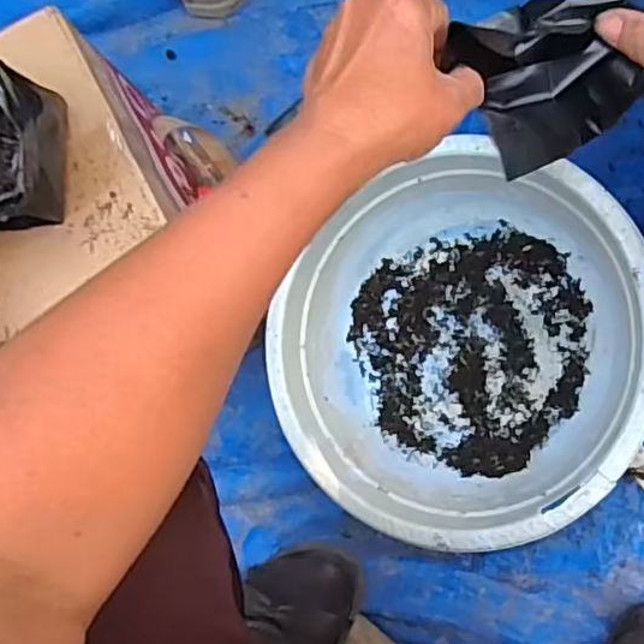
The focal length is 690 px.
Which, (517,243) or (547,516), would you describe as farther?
(517,243)

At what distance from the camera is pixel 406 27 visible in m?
0.31

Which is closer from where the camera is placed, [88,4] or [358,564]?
[358,564]

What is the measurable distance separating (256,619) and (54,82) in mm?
426

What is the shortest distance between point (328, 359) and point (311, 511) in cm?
13.6

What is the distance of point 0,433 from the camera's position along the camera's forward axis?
223 mm

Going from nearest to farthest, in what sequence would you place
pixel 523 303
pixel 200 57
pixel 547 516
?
pixel 547 516 < pixel 523 303 < pixel 200 57

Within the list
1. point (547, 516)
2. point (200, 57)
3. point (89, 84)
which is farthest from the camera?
point (200, 57)

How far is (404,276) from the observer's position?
0.64 m

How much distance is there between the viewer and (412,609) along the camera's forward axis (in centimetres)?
59.0

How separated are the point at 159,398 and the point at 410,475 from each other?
0.38 m

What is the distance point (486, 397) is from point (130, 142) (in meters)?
0.35

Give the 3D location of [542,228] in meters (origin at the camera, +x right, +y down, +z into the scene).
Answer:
(0.193, -0.080, 0.575)

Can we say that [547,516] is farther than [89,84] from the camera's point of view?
No

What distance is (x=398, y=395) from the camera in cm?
63.6

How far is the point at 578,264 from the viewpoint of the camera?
564mm

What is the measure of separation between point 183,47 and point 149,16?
4.5 centimetres

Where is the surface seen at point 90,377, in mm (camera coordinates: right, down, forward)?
(-70, 18, 236)

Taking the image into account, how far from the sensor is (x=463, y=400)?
607 mm

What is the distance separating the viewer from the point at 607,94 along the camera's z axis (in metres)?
0.36

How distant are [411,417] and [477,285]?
0.443 feet

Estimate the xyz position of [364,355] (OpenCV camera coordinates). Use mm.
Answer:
(44, 31, 643)

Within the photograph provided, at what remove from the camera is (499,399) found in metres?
0.60
